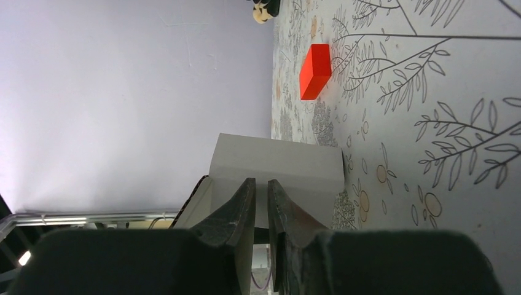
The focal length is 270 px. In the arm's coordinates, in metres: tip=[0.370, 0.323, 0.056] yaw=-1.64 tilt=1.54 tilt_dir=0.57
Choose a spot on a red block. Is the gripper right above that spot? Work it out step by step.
Red block: pixel (315, 72)
Going straight down, the gripper lands at: (352, 182)
Offset right in the image ≈ -0.030 m
Offset up in the image ≈ 0.074 m
Image right, in the arm's axes = (cos(yaw), sin(yaw)) = (cos(-1.64), sin(-1.64)) = (-0.069, -0.998)
Image up, in the arm's axes = (-sin(yaw), cos(yaw)) = (0.998, -0.069)
Move = offset right * image right + offset up * image up = -0.030 * (-0.069, -0.998) + 0.074 * (0.998, -0.069) = (0.076, 0.025) m
Target = tip + move = (0.370, 0.323) + (0.076, 0.025) = (0.446, 0.348) m
Length of the move = sqrt(0.076^2 + 0.025^2) = 0.080 m
Lined up (within 0.02 m)? 0.080 >= 0.02, so no
